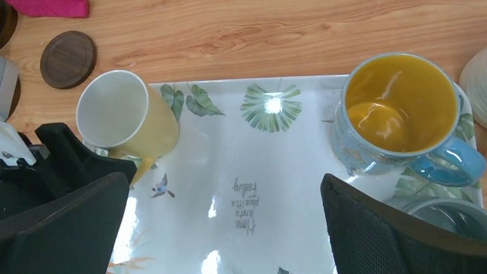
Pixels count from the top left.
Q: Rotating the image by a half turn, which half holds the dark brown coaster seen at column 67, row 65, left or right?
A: right
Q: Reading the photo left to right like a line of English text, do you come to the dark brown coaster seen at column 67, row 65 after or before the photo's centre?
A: before
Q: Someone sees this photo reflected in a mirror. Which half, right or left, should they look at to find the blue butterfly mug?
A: left
